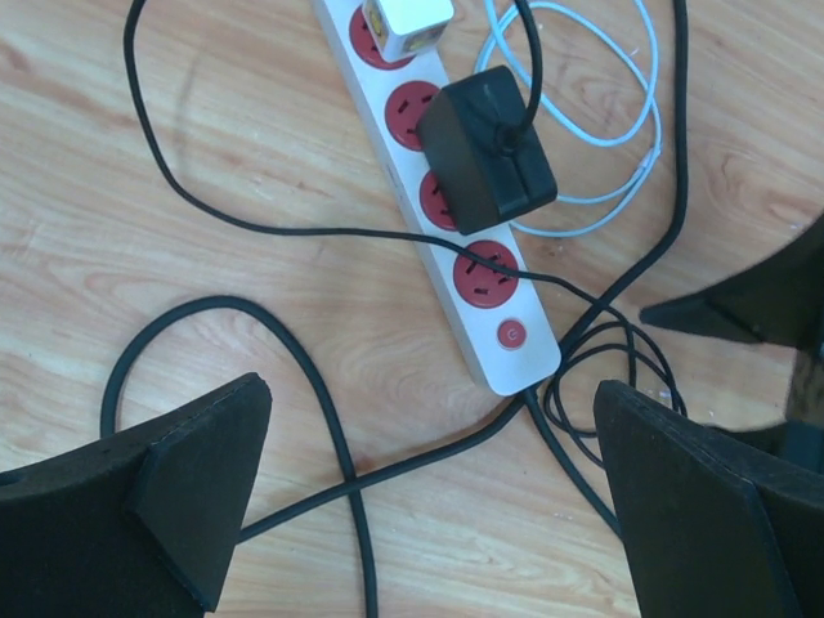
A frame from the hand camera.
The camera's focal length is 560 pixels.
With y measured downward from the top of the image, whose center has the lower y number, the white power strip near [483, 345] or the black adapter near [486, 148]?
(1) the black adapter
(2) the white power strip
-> 1
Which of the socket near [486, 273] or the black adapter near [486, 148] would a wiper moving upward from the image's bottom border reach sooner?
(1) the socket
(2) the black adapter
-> 1
